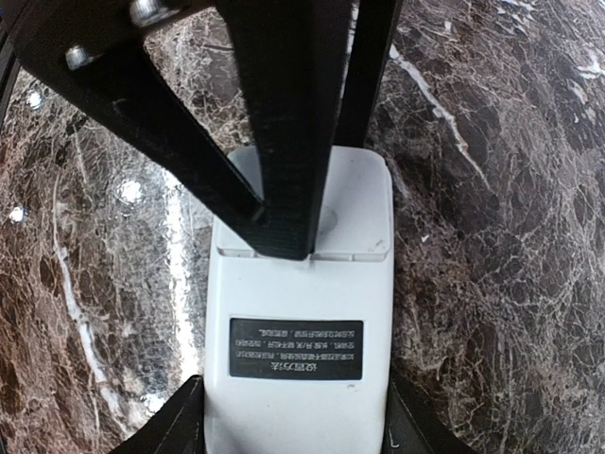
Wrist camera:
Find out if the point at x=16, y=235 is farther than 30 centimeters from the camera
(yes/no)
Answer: No.
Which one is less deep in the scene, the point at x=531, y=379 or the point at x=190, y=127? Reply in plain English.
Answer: The point at x=190, y=127 is closest.
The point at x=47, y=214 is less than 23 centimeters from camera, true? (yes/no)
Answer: Yes.
